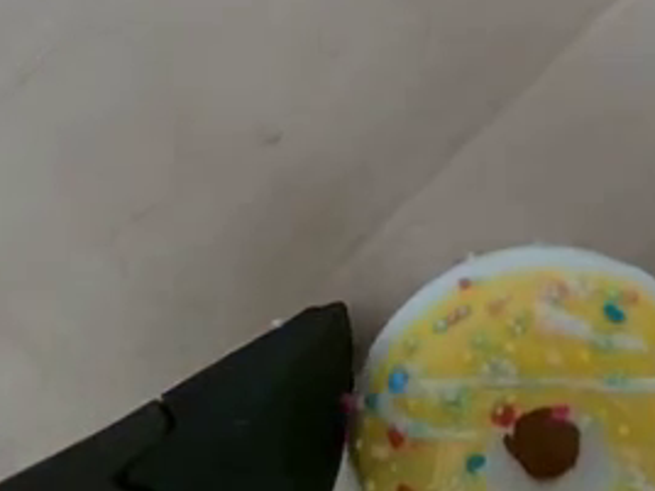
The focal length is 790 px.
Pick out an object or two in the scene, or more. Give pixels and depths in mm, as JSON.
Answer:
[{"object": "yellow-iced donut", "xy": [543, 431], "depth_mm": 95}]

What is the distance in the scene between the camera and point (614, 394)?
0.304 feet

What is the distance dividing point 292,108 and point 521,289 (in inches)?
1.48

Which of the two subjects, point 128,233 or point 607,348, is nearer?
point 607,348

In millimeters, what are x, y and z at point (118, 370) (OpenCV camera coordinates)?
(-28, 17, 119)

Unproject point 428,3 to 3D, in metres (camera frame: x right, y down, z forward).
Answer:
(0.013, -0.031, 0.098)

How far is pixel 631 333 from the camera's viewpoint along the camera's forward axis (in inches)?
3.64

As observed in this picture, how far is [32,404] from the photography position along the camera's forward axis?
12.2 centimetres

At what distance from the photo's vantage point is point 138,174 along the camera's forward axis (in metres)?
0.111

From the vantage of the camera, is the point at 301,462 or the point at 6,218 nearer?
the point at 301,462

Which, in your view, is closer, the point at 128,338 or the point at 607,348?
the point at 607,348

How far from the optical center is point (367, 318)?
0.109 metres

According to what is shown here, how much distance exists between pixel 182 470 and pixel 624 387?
0.173 feet

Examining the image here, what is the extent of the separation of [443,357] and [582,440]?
0.065 feet

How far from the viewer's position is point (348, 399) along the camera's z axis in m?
0.106

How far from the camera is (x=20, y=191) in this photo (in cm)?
11.5

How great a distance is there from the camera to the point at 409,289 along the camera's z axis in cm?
10.7
